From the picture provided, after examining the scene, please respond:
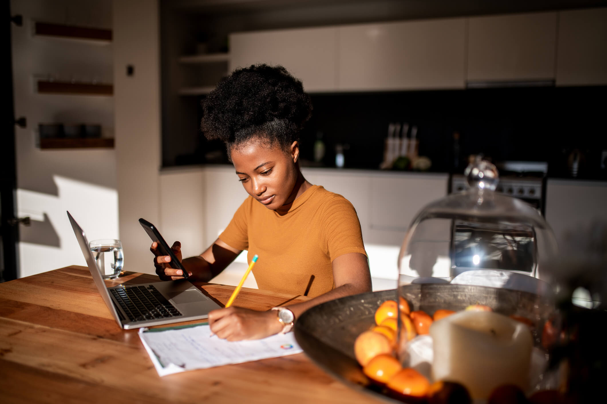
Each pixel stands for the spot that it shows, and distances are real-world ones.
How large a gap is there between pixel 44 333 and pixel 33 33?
2689mm

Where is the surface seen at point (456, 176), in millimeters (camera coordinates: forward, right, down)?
(3473, 1108, -188)

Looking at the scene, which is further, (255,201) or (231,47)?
(231,47)

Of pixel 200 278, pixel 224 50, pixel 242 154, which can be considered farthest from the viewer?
pixel 224 50

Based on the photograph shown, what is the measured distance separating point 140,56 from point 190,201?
1250 millimetres

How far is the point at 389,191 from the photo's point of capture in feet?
12.1

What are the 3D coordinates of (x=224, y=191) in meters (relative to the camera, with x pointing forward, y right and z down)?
(4.18, -0.69, -0.09)

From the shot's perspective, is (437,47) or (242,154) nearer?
(242,154)

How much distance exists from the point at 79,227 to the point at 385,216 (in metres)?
2.88

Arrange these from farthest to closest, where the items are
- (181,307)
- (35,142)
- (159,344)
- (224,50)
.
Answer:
(224,50), (35,142), (181,307), (159,344)

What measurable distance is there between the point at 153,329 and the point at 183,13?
420cm

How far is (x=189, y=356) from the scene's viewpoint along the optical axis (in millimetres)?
878

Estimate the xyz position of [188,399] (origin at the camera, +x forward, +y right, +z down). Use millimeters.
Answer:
(739, -178, 306)

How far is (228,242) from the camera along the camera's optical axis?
5.78 ft

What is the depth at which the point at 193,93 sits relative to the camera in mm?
4523

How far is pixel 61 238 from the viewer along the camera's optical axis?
10.7 feet

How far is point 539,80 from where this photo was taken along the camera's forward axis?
3.54 meters

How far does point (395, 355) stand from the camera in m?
0.82

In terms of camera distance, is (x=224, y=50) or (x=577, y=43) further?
(x=224, y=50)

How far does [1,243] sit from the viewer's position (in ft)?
10.3

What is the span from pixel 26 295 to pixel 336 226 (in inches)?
33.5

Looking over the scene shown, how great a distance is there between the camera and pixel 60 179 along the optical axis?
128 inches

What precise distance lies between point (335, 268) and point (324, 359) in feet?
1.76
